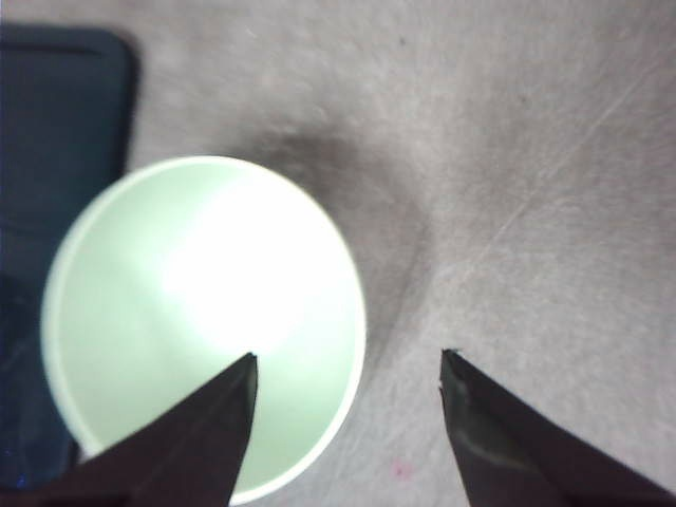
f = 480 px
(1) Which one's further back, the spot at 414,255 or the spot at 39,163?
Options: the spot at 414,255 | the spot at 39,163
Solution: the spot at 39,163
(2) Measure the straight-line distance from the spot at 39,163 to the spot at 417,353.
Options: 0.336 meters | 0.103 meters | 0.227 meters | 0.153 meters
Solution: 0.227 meters
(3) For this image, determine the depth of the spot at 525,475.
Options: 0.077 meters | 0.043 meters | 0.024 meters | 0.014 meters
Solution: 0.077 meters
